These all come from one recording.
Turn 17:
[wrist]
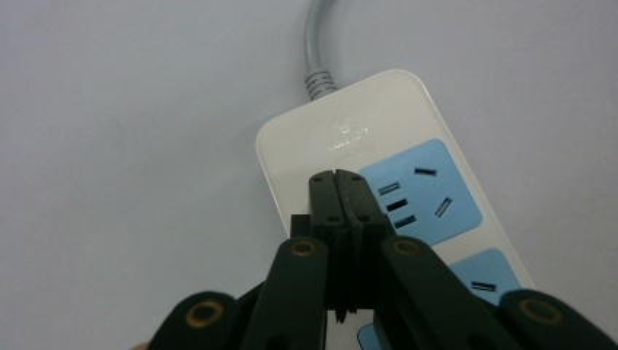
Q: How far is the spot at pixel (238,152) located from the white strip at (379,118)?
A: 2.8 inches
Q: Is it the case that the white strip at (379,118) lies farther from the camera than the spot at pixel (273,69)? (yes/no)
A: no
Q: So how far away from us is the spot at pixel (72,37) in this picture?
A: 7.3 inches
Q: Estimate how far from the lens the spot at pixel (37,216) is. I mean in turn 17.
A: 6.3 inches
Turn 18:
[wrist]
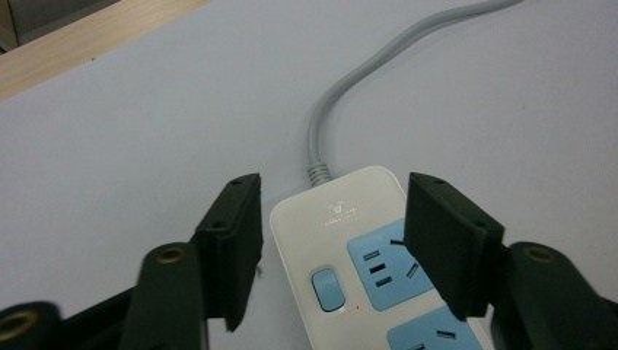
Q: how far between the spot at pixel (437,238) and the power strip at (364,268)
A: 2.7 inches
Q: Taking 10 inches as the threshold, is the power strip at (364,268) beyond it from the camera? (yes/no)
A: no
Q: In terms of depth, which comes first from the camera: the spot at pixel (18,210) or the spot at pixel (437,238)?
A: the spot at pixel (437,238)
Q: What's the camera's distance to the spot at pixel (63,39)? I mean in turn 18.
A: 12.6 inches
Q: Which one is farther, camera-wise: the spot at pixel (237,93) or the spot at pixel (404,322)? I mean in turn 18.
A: the spot at pixel (237,93)
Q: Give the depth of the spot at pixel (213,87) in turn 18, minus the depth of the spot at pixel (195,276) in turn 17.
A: 4.0 inches
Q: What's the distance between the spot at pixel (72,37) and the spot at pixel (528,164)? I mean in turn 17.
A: 10.0 inches
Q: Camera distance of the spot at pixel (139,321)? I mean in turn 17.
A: 5.7 inches
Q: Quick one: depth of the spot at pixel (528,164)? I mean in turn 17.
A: 5.5 inches
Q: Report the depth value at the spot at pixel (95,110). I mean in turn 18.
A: 9.7 inches
